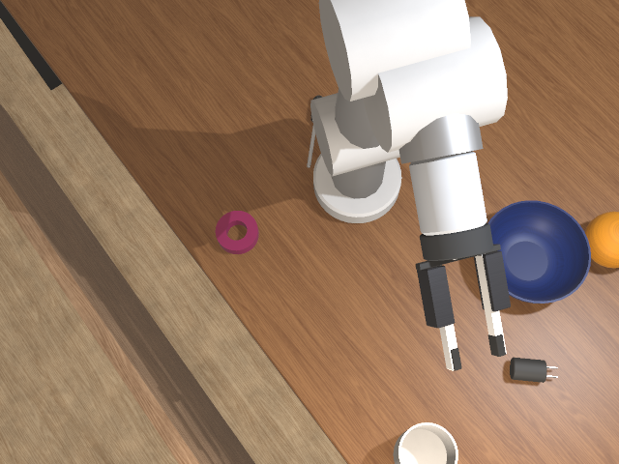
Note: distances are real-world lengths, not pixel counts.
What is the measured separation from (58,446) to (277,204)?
40.12 inches

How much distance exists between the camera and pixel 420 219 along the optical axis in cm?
69.3

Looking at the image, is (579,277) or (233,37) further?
(233,37)

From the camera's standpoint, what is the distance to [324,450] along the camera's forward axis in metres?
1.732

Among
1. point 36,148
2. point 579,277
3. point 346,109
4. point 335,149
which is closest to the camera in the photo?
point 346,109

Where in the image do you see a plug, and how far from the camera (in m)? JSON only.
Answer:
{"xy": [529, 369], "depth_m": 0.997}

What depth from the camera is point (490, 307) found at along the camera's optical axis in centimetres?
70.8

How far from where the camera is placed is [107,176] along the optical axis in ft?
6.533

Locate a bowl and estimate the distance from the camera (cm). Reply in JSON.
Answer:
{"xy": [541, 250], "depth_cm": 108.0}

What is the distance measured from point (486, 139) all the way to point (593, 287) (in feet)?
0.929

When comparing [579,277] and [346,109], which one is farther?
[579,277]

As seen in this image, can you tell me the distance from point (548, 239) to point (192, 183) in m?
0.557

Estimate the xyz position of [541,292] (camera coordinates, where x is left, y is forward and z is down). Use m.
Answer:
(-0.340, 1.049, 0.089)

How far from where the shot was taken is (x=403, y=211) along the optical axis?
111.1 cm

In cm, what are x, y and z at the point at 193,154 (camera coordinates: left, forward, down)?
(18.7, 115.3, -12.6)

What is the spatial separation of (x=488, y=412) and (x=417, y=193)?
45.7 centimetres

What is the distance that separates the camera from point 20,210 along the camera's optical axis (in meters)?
0.979

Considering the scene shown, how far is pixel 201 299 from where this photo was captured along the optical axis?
186.6 centimetres

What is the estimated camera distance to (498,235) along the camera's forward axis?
1.077 m
